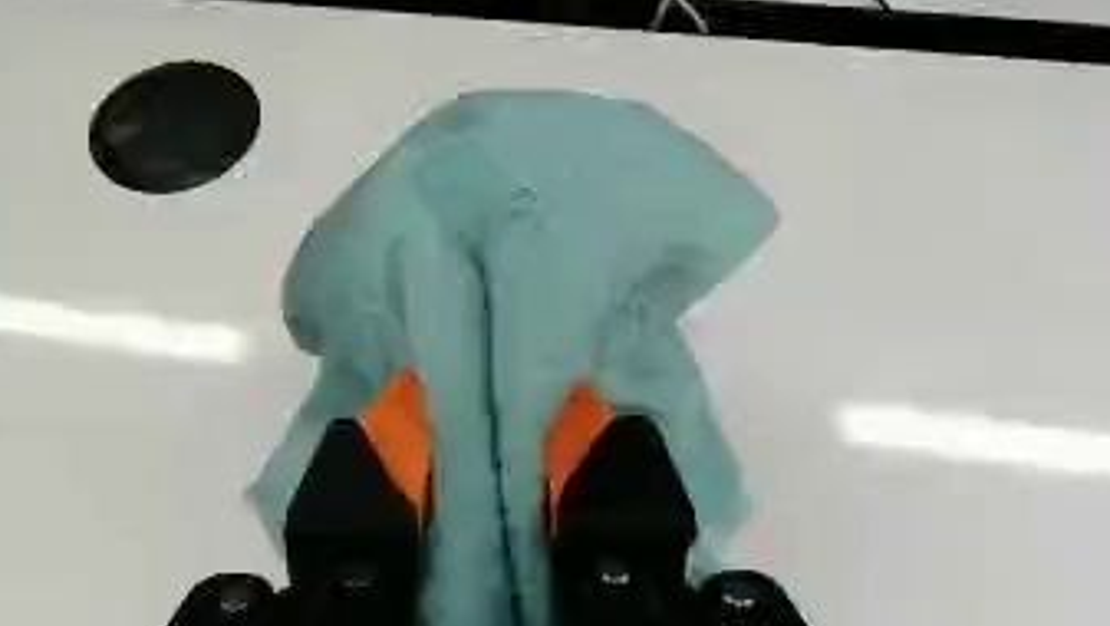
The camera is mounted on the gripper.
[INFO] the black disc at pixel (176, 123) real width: 8.9 centimeters
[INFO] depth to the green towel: 14.2 centimeters
